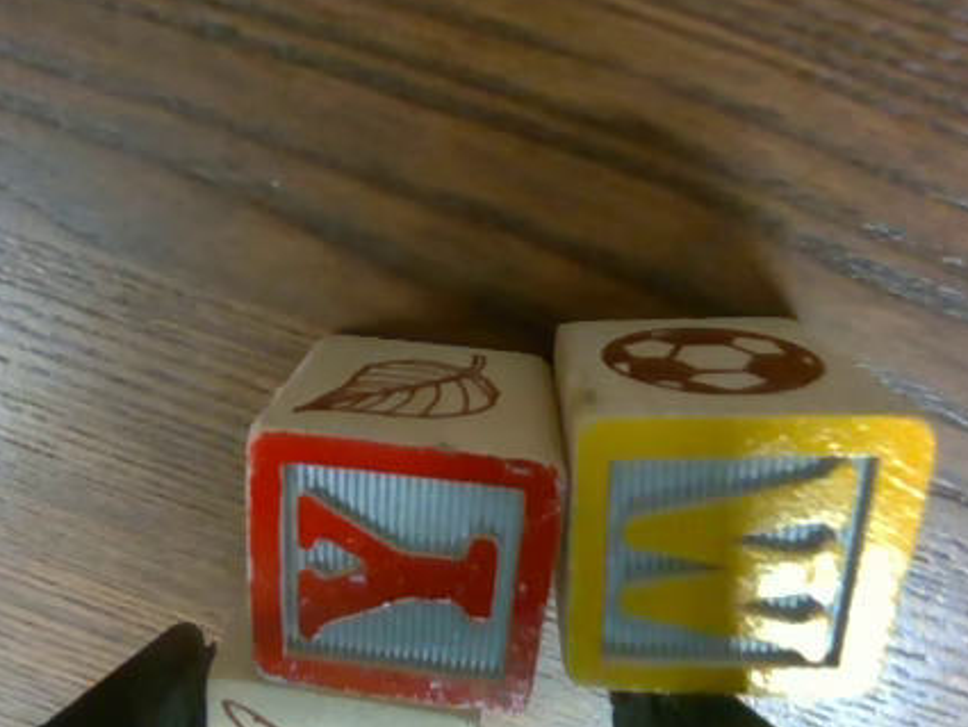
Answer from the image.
Q: Would it be false to say the red-lettered block at (406, 431) is to the left of the round symbol from the camera's view?
A: no
Q: To crop this photo so the round symbol is cut out but the red-lettered block at (406, 431) stays in, which side should be trimmed: right or left?
A: right
